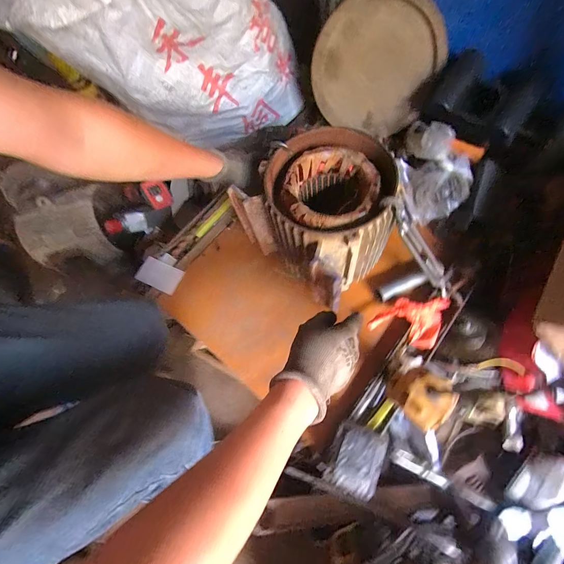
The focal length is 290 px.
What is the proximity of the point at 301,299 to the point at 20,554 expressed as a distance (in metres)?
0.510

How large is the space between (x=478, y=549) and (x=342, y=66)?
3.482 feet

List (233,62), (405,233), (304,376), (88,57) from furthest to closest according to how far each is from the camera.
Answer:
(233,62)
(88,57)
(405,233)
(304,376)

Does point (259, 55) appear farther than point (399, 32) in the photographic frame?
Yes

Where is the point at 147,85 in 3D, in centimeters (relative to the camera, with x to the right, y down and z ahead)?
(-28.1, -41.4, 62.4)

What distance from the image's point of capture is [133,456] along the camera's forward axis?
0.328 meters

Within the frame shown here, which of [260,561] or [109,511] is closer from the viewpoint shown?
[109,511]

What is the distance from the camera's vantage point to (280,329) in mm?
652

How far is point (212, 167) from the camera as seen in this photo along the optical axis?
0.511 metres

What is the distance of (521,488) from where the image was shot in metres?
0.561

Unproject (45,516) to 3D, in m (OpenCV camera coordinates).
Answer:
(-0.207, 0.207, 0.283)

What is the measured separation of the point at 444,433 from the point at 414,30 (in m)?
0.889

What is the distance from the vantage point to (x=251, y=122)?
0.789m

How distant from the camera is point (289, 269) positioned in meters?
0.695

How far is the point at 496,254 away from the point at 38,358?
822 millimetres

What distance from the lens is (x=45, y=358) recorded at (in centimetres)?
37.0

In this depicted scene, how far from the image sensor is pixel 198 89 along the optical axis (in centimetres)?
66.9

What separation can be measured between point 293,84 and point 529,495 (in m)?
1.102

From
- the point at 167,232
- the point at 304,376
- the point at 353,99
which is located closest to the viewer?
the point at 304,376

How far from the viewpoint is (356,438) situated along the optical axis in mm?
498

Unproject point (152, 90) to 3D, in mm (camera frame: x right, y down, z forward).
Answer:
(-275, -413, 636)

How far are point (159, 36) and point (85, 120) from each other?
0.352m
